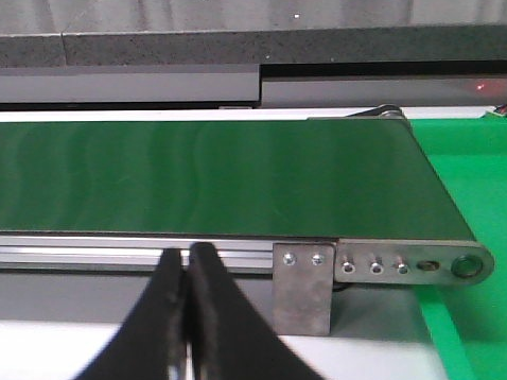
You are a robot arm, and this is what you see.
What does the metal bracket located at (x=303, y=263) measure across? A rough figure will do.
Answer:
Roughly 3 centimeters.
